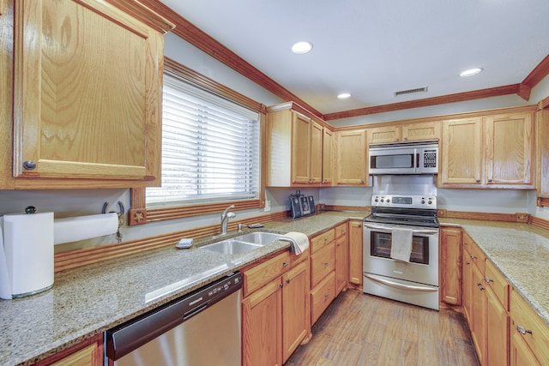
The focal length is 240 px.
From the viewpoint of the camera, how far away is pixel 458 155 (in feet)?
9.62

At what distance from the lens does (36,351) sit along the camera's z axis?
0.65 meters

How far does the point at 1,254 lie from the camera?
0.89 meters

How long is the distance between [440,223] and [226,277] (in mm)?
2560

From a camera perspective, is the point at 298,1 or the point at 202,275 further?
the point at 298,1

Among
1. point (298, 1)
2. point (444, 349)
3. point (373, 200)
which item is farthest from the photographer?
point (373, 200)

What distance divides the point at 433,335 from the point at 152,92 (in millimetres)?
2940

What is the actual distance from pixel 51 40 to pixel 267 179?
6.48 ft

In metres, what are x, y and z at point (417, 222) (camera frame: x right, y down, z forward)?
(1.68, 0.47, 2.86)

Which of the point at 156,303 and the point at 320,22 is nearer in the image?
the point at 156,303

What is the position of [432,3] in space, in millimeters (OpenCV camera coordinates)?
(1006, -1139, 1540)

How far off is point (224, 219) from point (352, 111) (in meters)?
2.83

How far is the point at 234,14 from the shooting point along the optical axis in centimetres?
166

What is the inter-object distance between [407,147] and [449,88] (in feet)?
2.61

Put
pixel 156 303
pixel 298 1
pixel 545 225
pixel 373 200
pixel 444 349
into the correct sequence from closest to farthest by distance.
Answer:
1. pixel 156 303
2. pixel 298 1
3. pixel 444 349
4. pixel 545 225
5. pixel 373 200

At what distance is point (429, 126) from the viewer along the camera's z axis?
122 inches

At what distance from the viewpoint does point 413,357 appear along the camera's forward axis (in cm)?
193

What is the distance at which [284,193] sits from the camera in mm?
3074

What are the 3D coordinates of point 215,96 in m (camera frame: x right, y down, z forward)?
(-0.51, -0.76, 2.11)

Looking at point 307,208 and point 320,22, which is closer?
point 320,22

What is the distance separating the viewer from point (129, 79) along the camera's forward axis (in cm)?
118

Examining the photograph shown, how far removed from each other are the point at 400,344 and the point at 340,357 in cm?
56

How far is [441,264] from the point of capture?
8.69ft
